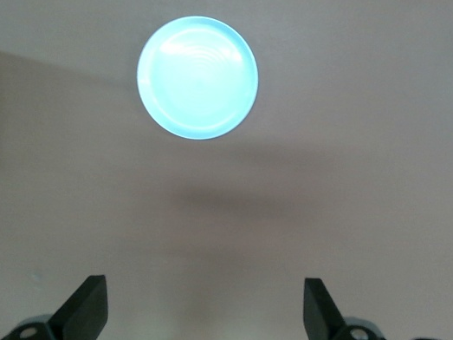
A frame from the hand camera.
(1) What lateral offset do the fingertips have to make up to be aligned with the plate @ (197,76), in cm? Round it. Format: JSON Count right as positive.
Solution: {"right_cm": -4}
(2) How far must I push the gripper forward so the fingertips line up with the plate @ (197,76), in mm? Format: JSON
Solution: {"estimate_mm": 386}
